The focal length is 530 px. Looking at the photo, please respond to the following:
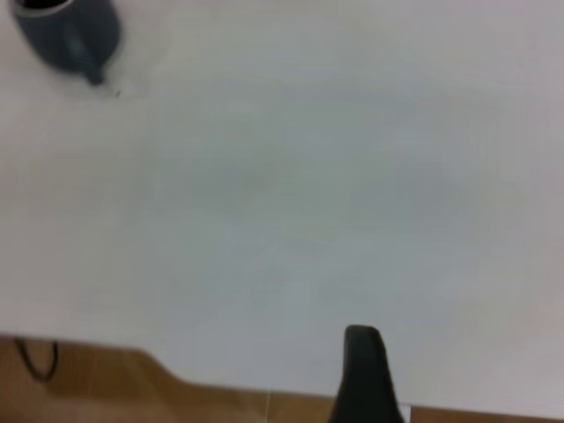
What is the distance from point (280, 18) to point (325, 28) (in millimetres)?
50

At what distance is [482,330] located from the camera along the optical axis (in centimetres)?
45.1

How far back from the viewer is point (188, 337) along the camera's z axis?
0.46 m

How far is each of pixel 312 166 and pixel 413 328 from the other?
17.5cm

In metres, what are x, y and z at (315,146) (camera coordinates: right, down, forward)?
(0.038, -0.068, 0.521)

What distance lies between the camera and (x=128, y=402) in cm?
105.0

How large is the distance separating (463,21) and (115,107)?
373mm

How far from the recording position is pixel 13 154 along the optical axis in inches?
20.85

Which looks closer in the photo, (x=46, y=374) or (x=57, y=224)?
(x=57, y=224)

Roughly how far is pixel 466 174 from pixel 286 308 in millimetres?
212

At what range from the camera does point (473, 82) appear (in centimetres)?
54.2

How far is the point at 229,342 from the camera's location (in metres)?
0.45

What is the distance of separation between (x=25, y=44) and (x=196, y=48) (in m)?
0.18

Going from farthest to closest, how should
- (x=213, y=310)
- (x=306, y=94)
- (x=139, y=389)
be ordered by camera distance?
(x=139, y=389) > (x=306, y=94) > (x=213, y=310)

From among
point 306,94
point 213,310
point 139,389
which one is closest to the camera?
point 213,310

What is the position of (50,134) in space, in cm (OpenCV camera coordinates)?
(-22.4, -8.1, 53.5)

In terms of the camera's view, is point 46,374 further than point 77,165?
Yes

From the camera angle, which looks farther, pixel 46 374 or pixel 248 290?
pixel 46 374

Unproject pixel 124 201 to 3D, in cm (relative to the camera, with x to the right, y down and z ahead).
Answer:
(-14.3, -1.4, 50.5)

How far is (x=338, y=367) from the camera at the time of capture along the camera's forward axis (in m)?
0.44

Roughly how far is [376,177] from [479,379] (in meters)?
0.20

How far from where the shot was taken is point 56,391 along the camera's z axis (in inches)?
41.86

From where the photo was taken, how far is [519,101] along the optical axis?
0.53 m
